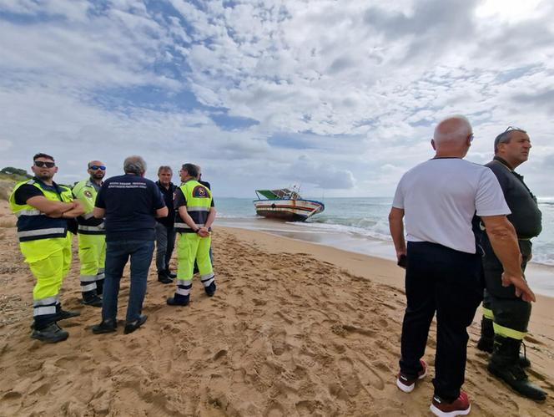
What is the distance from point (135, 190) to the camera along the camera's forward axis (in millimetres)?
3025

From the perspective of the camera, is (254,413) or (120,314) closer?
(254,413)

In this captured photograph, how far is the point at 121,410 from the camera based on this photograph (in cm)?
197

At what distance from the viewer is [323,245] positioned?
10.6 m

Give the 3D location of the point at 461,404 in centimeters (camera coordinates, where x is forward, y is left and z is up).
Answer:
(197, -134, -142)

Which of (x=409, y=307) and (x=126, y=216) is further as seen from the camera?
(x=126, y=216)

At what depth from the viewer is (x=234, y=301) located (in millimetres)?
3936

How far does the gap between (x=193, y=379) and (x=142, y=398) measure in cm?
39

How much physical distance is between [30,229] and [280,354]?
9.39 ft

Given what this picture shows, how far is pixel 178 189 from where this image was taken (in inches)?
148

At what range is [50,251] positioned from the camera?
2881 millimetres

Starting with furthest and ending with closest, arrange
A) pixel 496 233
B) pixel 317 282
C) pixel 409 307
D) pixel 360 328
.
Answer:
pixel 317 282 > pixel 360 328 > pixel 409 307 > pixel 496 233

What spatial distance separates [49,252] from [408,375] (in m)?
3.64

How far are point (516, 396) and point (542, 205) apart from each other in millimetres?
47812

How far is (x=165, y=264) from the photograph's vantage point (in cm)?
488

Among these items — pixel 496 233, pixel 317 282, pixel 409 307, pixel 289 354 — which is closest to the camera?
pixel 496 233

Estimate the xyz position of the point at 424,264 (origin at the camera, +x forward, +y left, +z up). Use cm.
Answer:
(192, -104, -40)

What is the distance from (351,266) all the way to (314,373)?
496cm

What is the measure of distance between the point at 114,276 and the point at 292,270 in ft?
11.6

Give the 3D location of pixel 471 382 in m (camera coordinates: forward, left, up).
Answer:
(2.34, -1.67, -1.49)

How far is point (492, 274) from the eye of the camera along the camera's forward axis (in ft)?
7.72

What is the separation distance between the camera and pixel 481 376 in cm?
242

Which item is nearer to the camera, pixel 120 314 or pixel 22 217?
pixel 22 217
